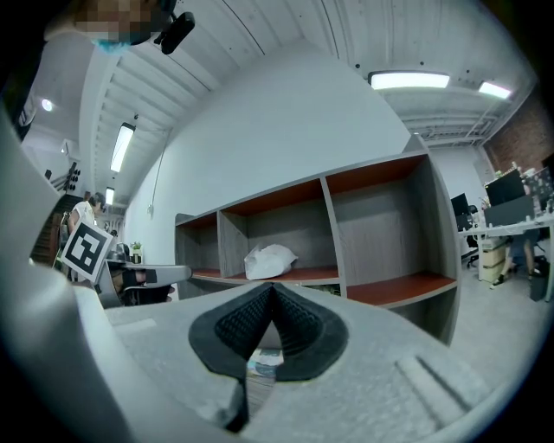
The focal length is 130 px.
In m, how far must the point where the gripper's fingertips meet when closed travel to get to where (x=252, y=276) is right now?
0.20

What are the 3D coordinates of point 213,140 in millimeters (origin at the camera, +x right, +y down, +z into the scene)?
(-372, -466, 645)

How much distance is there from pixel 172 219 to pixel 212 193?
42.8 cm

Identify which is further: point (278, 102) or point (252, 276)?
point (278, 102)

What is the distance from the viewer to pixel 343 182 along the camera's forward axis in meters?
0.28

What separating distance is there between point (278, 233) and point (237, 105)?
31.39 inches

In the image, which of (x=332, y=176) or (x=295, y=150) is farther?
(x=295, y=150)

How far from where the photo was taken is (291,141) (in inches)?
17.11

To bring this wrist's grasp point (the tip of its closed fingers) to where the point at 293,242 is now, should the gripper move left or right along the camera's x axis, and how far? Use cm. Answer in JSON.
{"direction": "right", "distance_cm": 5.4}

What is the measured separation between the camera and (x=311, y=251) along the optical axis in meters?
0.36

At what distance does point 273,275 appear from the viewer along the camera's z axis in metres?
0.28

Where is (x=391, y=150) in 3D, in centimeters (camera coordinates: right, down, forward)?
(33.9, -21.1, 28.7)

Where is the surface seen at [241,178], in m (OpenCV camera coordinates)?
(-0.148, -0.172, 0.507)

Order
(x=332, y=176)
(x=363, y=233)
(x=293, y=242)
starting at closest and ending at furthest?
(x=332, y=176)
(x=363, y=233)
(x=293, y=242)

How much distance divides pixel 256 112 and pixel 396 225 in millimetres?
744

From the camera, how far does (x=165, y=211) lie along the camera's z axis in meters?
0.79

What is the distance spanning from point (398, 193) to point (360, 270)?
232 millimetres

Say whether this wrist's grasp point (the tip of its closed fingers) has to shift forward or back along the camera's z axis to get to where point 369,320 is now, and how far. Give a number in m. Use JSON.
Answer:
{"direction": "back", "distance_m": 0.059}

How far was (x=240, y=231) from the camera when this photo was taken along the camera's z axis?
43.2 centimetres

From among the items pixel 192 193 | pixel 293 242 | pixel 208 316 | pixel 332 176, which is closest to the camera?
pixel 208 316

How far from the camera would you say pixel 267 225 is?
433mm

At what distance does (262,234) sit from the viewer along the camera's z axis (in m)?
0.44

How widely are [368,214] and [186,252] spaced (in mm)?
678

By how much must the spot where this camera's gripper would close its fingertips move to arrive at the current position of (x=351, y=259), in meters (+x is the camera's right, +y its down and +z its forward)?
(0.202, 0.049, 0.208)

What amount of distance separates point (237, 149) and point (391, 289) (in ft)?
2.37

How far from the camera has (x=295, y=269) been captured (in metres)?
0.36

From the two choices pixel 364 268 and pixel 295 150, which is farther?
pixel 295 150
